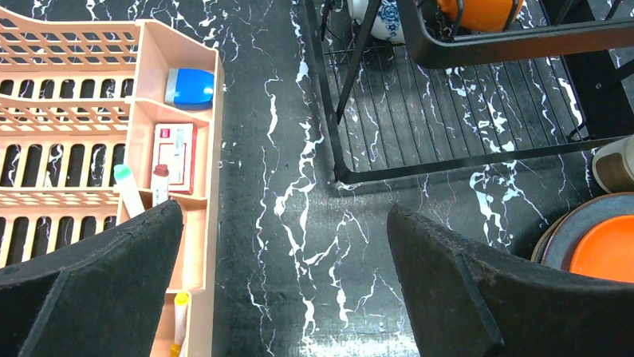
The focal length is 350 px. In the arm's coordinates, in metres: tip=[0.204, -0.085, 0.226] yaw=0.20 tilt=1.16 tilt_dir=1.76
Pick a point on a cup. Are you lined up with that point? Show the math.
Cup: pixel (615, 163)
Spot straight below the gripper: (284, 245)
Error right in the picture ~ 0.339 m
Error up in the picture ~ 0.079 m
Picture right, in the arm's axes = (cos(yaw), sin(yaw)) = (cos(0.20), sin(0.20)) = (0.980, 0.199)
Picture up, in the arm's axes = (-sin(yaw), cos(yaw)) = (-0.199, 0.980)
Move = error right * picture right + error up * picture up = 0.339 * (0.980, 0.199) + 0.079 * (-0.199, 0.980) = (0.316, 0.145) m
New position = tip + move = (0.204, -0.085) + (0.316, 0.145) = (0.520, 0.060) m
Distance to move = sqrt(0.316**2 + 0.145**2) = 0.348 m
Lined up (within 0.02 m)? 0.348 >= 0.02, so no
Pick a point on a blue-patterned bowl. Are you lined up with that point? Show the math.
Blue-patterned bowl: pixel (389, 17)
Spot straight below the gripper: (284, 245)
Error right in the picture ~ 0.104 m
Error up in the picture ~ 0.216 m
Picture right, in the arm's axes = (cos(yaw), sin(yaw)) = (cos(0.20), sin(0.20)) = (0.980, 0.199)
Picture up, in the arm's axes = (-sin(yaw), cos(yaw)) = (-0.199, 0.980)
Move = error right * picture right + error up * picture up = 0.104 * (0.980, 0.199) + 0.216 * (-0.199, 0.980) = (0.059, 0.232) m
New position = tip + move = (0.204, -0.085) + (0.059, 0.232) = (0.263, 0.147) m
Distance to move = sqrt(0.059**2 + 0.232**2) = 0.239 m
Lined up (within 0.02 m)? 0.239 >= 0.02, so no
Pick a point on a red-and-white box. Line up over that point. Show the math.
Red-and-white box: pixel (173, 155)
Spot straight below the gripper: (284, 245)
Error right in the picture ~ -0.109 m
Error up in the picture ~ 0.083 m
Picture right, in the arm's axes = (cos(yaw), sin(yaw)) = (cos(0.20), sin(0.20)) = (0.980, 0.199)
Picture up, in the arm's axes = (-sin(yaw), cos(yaw)) = (-0.199, 0.980)
Move = error right * picture right + error up * picture up = -0.109 * (0.980, 0.199) + 0.083 * (-0.199, 0.980) = (-0.123, 0.060) m
New position = tip + move = (0.204, -0.085) + (-0.123, 0.060) = (0.081, -0.025) m
Distance to move = sqrt((-0.123)**2 + 0.060**2) = 0.137 m
Lined up before moving (within 0.02 m)? 0.137 >= 0.02, so no
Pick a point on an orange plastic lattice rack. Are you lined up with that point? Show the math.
Orange plastic lattice rack: pixel (61, 132)
Spot straight below the gripper: (284, 245)
Error right in the picture ~ -0.246 m
Error up in the picture ~ 0.119 m
Picture right, in the arm's axes = (cos(yaw), sin(yaw)) = (cos(0.20), sin(0.20)) = (0.980, 0.199)
Picture up, in the arm's axes = (-sin(yaw), cos(yaw)) = (-0.199, 0.980)
Move = error right * picture right + error up * picture up = -0.246 * (0.980, 0.199) + 0.119 * (-0.199, 0.980) = (-0.265, 0.068) m
New position = tip + move = (0.204, -0.085) + (-0.265, 0.068) = (-0.061, -0.017) m
Distance to move = sqrt((-0.265)**2 + 0.068**2) = 0.274 m
Lined up (within 0.02 m)? 0.274 >= 0.02, so no
